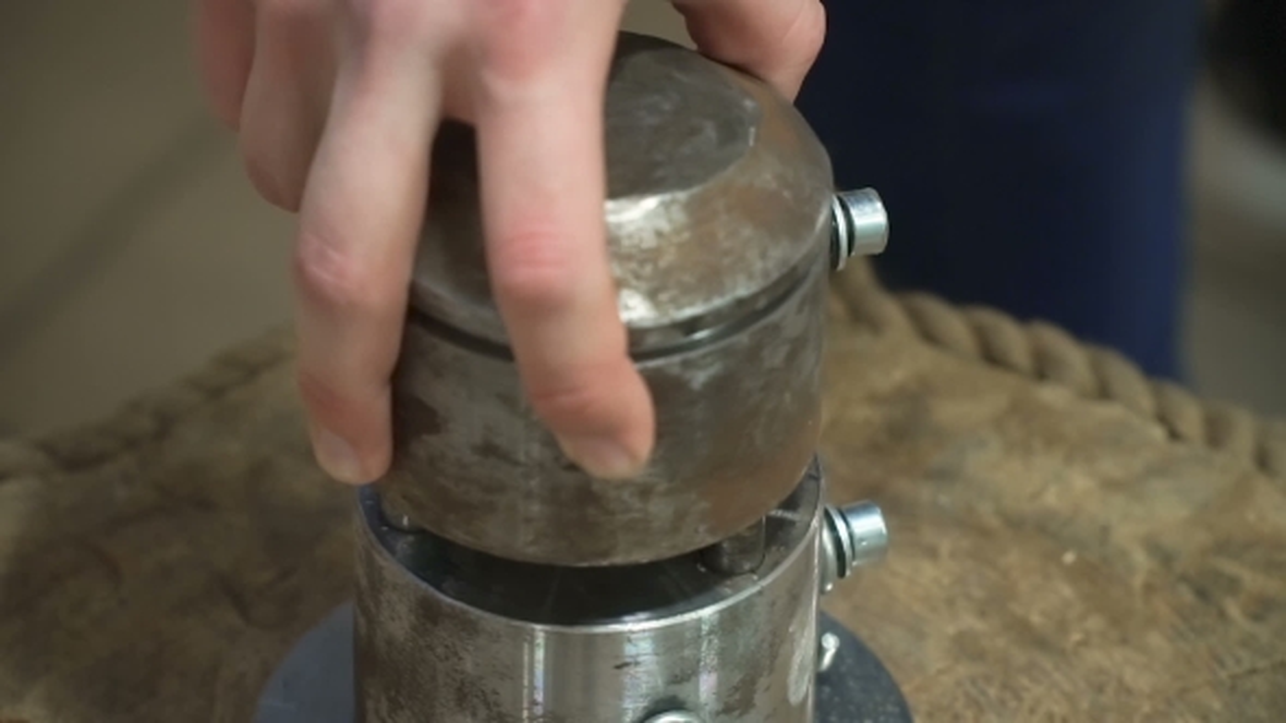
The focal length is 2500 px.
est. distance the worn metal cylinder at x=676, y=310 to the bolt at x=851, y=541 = 118 mm
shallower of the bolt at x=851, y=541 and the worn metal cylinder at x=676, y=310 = the worn metal cylinder
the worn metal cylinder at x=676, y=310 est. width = 91 mm
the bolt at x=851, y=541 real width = 14 mm
